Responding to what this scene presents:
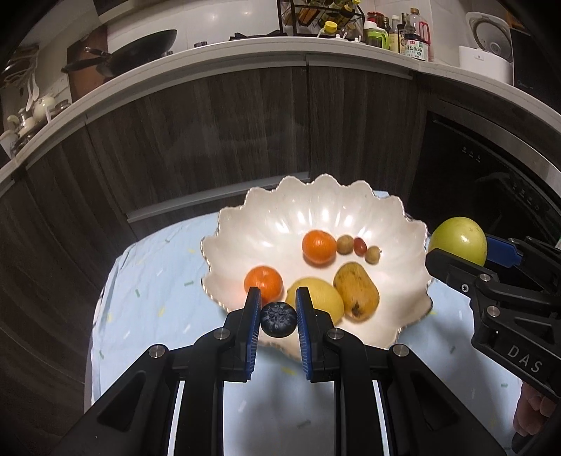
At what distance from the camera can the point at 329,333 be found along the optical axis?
78 millimetres

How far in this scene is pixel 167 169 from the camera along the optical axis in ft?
1.652

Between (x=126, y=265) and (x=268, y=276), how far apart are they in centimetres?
26.8

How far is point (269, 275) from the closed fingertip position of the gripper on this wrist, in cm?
11.3

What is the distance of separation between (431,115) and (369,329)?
0.667 m

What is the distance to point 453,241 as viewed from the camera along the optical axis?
0.103 meters

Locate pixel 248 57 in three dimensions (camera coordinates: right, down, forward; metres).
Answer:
(-0.068, -0.415, 0.360)

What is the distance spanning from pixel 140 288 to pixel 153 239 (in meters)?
0.115

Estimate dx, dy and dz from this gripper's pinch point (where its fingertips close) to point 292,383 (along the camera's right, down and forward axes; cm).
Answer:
(1.5, 11.6, 5.7)

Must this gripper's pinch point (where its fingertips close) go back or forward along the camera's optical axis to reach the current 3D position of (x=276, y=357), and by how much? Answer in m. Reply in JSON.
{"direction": "forward", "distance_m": 0.080}

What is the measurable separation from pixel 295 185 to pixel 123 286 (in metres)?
0.333

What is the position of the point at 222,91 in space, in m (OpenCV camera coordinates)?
(-0.129, -0.345, 0.408)

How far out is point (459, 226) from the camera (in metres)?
0.103

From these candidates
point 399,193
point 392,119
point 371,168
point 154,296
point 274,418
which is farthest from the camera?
point 399,193

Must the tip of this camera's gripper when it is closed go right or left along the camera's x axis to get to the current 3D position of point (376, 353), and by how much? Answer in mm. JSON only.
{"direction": "right", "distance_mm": 38}

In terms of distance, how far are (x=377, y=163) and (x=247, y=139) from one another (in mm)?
431

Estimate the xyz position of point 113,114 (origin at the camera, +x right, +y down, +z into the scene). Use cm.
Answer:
(-40.9, -31.0, 35.2)

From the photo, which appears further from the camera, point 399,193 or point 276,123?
point 399,193

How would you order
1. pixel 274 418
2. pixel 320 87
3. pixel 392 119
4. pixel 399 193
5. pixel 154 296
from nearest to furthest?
pixel 274 418
pixel 154 296
pixel 320 87
pixel 392 119
pixel 399 193

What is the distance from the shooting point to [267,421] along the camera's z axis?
0.157 m

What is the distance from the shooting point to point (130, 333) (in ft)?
0.733

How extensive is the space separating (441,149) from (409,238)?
0.478 meters

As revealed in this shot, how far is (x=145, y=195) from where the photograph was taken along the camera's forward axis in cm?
53.1

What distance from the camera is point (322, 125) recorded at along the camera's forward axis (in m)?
0.518

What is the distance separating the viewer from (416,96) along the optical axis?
0.475 meters

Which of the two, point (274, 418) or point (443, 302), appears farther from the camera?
point (443, 302)

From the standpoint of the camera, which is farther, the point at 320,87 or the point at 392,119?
the point at 392,119
